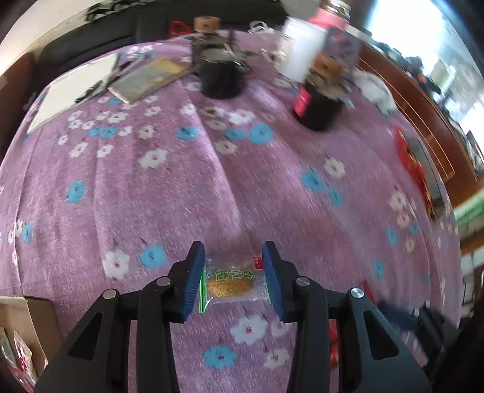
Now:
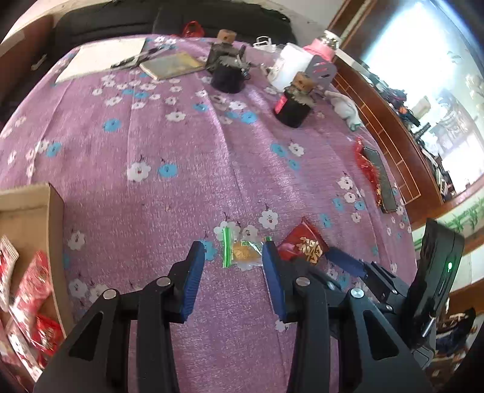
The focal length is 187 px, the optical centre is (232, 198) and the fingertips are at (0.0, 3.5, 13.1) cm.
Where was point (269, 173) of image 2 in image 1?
[304, 224]
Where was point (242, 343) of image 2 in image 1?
out of view
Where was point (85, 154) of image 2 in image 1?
[55, 238]
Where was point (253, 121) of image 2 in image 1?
[269, 139]
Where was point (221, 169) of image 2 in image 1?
[232, 240]
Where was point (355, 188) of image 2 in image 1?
[408, 203]
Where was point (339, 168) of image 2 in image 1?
[388, 182]
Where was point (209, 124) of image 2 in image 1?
[202, 162]
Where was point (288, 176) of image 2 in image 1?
[331, 222]
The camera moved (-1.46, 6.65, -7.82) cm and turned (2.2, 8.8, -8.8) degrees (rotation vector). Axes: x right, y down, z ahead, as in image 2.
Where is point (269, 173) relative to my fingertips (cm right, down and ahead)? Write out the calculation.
In image 1: (304, 224)
Lens distortion: small
With the camera's turn undone = (304, 224) rotated by (-2.2, -8.8, 8.8) degrees = (268, 238)
Parallax in y = 238 − 173 = 65 px
Pixels from centre = 238 − 198 = 40 px
Depth = (focal length × move down − pixels from centre × move ahead) / parallax = (187 × 6.65 − 40 × (-7.82)) / 65 = (1243.55 − (-312.8)) / 65 = 1556.35 / 65 = 23.9 cm
Right of the camera = (x − centre x) × depth / focal length = (269 − 232) × 23.9 / 187 = 4.7 cm
Down from the camera = (y − centre y) × depth / focal length = (173 − 198) × 23.9 / 187 = -3.2 cm
Offset = (right, down, depth) − fingertips = (4.7, -3.2, 23.9) − (0.0, 3.5, 13.1) = (4.7, -6.7, 10.8) cm
If I closed now, would that point be between the fingertips? no
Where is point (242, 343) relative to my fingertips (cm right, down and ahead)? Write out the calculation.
In image 1: out of view, so can't triangulate
Estimated depth ≈ 13.6 cm
Right of the camera ≈ 0.9 cm
Down from the camera ≈ 13.6 cm
Offset = (right, down, depth) − fingertips = (0.9, 13.6, 13.6) − (0.0, 3.5, 13.1) = (0.9, 10.1, 0.5) cm
If I closed now, would that point be between the fingertips? no
